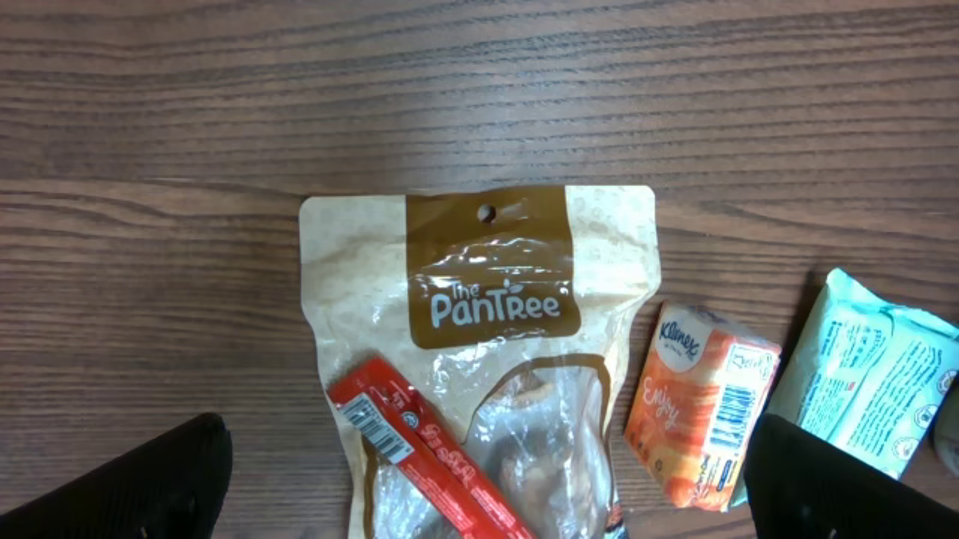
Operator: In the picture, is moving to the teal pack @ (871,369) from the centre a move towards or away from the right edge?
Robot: Towards.
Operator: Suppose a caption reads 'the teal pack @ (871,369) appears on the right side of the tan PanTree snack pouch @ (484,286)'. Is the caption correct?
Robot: Yes.
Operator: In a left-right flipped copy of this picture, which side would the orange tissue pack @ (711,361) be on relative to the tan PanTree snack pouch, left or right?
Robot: Left.
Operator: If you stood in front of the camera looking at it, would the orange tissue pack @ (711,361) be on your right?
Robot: No.
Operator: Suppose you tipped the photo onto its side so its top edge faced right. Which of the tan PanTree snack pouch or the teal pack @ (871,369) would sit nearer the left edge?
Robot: The teal pack.
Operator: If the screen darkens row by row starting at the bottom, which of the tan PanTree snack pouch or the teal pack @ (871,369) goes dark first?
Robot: The teal pack.
